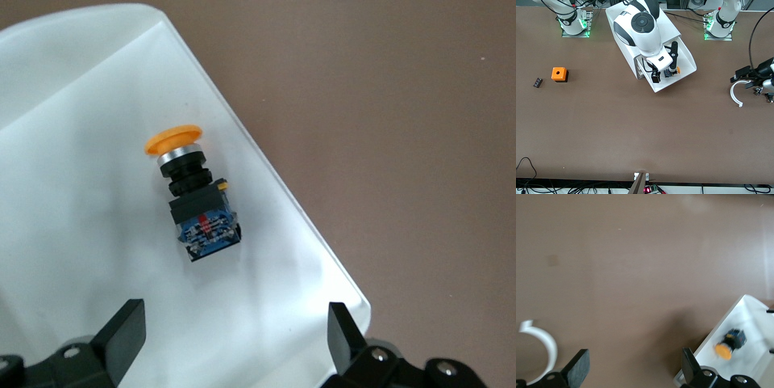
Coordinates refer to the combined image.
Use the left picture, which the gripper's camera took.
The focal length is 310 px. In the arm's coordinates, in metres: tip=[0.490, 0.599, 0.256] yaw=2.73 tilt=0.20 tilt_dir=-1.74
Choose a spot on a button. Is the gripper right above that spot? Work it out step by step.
Button: at (197, 206)
Where the gripper would land: (247, 288)
Error right in the picture ≈ -0.027 m
Error up in the picture ≈ 0.055 m
Picture right, in the arm's axes = (cos(yaw), sin(yaw)) = (cos(2.73), sin(2.73)) = (-0.916, 0.400)
Picture up, in the arm's axes = (-sin(yaw), cos(yaw)) = (-0.400, -0.916)
Move = error right * picture right + error up * picture up = -0.027 * (-0.916, 0.400) + 0.055 * (-0.400, -0.916) = (0.003, -0.061) m
Goal = tip + move = (0.490, 0.599) + (0.003, -0.061) = (0.493, 0.538) m
Distance to move = sqrt(0.003^2 + (-0.061)^2) = 0.061 m
Lined up (within 0.02 m)? 0.061 >= 0.02, so no
